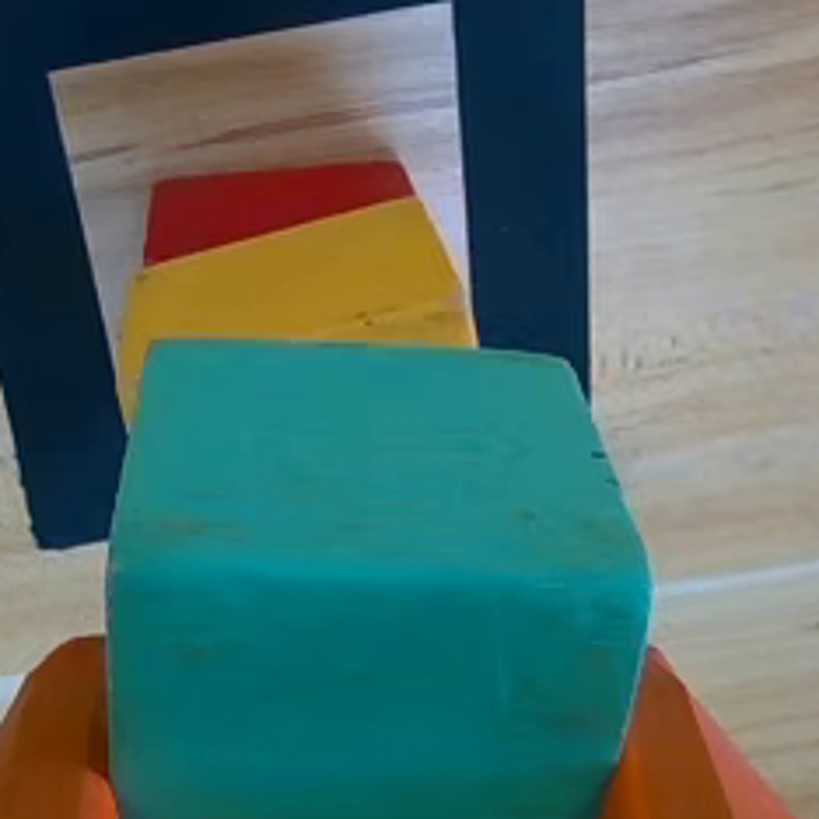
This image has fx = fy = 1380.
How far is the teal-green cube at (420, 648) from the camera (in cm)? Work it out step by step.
True span ≈ 3.9 cm
Edges: (111, 637), (642, 656)
Apparent span = √((642 − 111)² + (656 − 637)²) = 531 px
Distance from the camera = focal length × true span ÷ apparent span = 1380 × 3.9 ÷ 531 = 10.1 cm
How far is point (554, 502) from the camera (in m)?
0.106
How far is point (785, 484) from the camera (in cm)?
25.3
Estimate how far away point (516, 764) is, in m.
0.108
